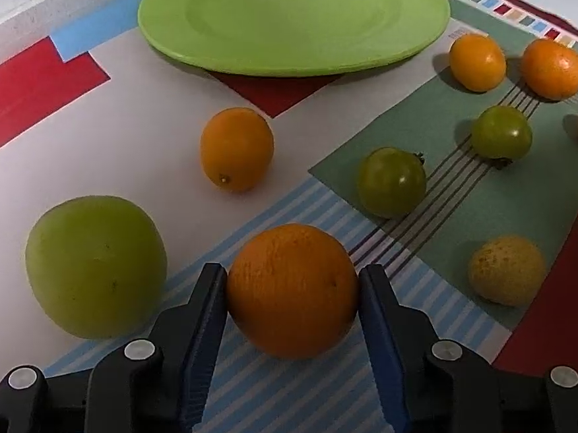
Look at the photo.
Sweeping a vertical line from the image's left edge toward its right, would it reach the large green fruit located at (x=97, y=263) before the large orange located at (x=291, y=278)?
Yes.
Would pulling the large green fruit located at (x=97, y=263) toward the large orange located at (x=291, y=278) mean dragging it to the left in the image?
No.
